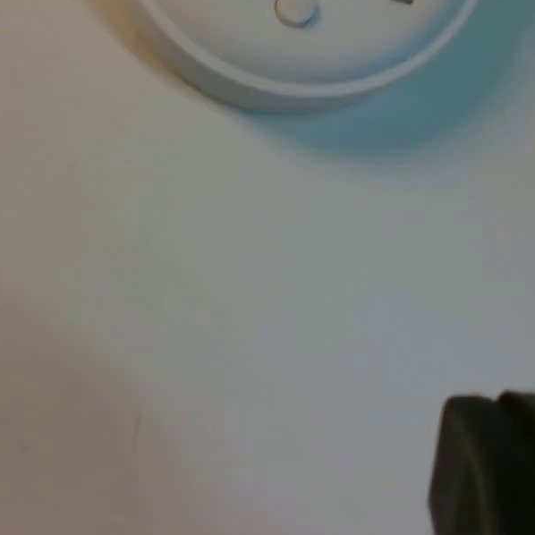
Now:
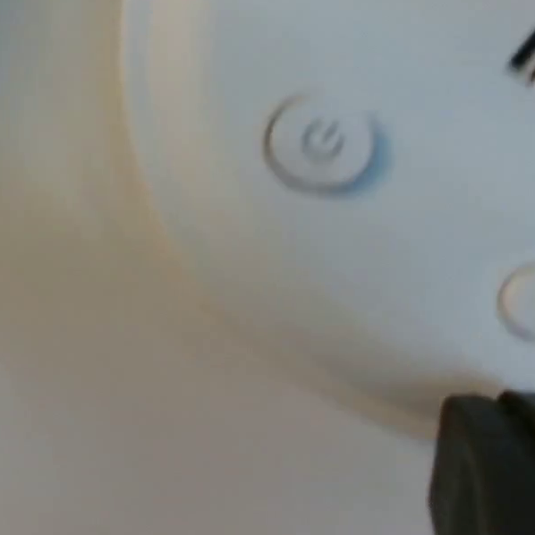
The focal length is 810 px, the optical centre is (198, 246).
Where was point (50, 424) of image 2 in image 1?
[47, 96]
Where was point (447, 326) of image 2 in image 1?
[256, 13]
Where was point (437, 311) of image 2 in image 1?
[251, 6]
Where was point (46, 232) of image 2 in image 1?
out of view
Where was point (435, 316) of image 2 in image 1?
[250, 8]
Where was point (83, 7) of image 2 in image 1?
out of view
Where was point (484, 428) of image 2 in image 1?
on the gripper
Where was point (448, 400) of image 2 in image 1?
on the gripper
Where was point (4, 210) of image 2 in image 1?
out of view
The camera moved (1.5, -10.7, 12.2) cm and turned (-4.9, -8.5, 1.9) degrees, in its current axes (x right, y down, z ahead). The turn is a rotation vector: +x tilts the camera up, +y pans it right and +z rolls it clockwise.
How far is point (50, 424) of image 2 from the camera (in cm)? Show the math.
In image 1: (47, 96)
Lens distortion: small
Without the rotation = (47, 96) rotated by (4.9, 8.5, -1.9) degrees = (161, 29)
Shift in y = 29 - 424 = -395 px
Pixels from centre = 29 - 246 = -217 px
Depth = (focal length * move down - pixels from centre * move ahead) / shift = (810 * (-10.7) - (-217) * 12.2) / (-395) = (-8667 - (-2647.4)) / (-395) = -6019.6 / (-395) = 15.2 cm
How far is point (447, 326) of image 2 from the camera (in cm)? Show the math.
In image 1: (256, 13)
Lens distortion: small
Without the rotation = (256, 13) rotated by (4.9, 8.5, -1.9) degrees = (373, -74)
Shift in y = -74 - 326 = -400 px
Pixels from centre = -74 - 246 = -320 px
Depth = (focal length * move down - pixels from centre * move ahead) / shift = (810 * (-10.7) - (-320) * 12.2) / (-400) = (-8667 - (-3904)) / (-400) = -4763 / (-400) = 11.9 cm
